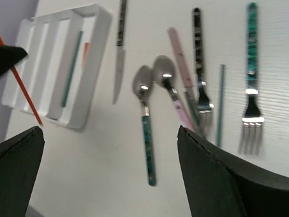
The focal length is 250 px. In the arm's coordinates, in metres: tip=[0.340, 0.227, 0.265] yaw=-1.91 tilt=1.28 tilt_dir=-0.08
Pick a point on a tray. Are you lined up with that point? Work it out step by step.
Tray: pixel (96, 31)
Going straight down, the gripper lands at: (237, 160)
Gap right in the picture ≈ -0.234 m
Gap up in the picture ≈ 0.273 m
Picture right, in the arm's axes = (cos(yaw), sin(yaw)) = (cos(-1.91), sin(-1.91)) = (-0.333, -0.943)
Picture up, in the arm's axes = (-sin(yaw), cos(yaw)) = (0.943, -0.333)
Move = gap right × picture right + gap up × picture up = -0.234 × (-0.333, -0.943) + 0.273 × (0.943, -0.333) = (0.335, 0.130) m
New position = tip + move = (0.340, 0.227) + (0.335, 0.130) = (0.675, 0.357) m
Distance to move = √(0.335² + 0.130²) = 0.359 m
Lined up (within 0.02 m)? 0.359 ≥ 0.02, so no
